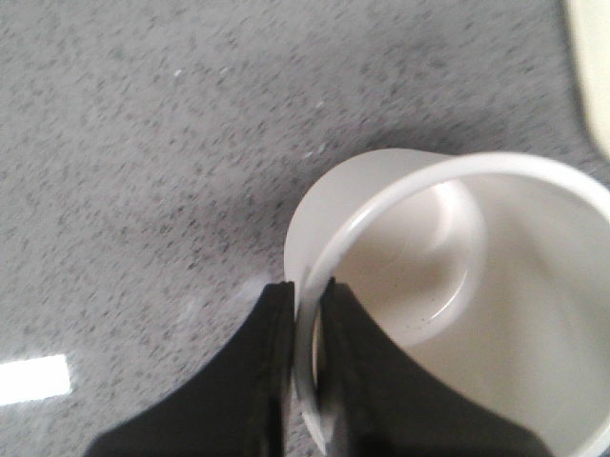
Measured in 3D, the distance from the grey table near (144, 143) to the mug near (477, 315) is 18.1 cm.
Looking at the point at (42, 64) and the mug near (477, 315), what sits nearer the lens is the mug near (477, 315).
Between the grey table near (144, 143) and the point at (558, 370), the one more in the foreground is the point at (558, 370).
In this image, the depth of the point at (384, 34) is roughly 23.1 cm.
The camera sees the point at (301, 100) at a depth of 23.7 cm.
